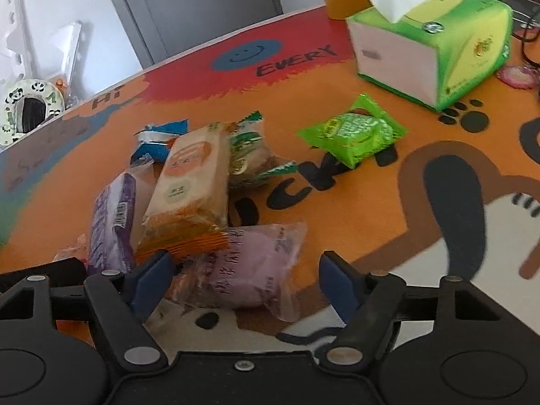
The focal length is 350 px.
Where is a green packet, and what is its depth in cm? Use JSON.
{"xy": [353, 137], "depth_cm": 20.1}
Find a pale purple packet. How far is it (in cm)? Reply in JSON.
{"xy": [120, 206], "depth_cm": 19.8}
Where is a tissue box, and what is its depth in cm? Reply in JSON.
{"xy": [450, 42], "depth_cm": 19.2}
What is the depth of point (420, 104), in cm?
23.8
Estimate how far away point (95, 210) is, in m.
0.224
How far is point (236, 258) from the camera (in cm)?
15.5
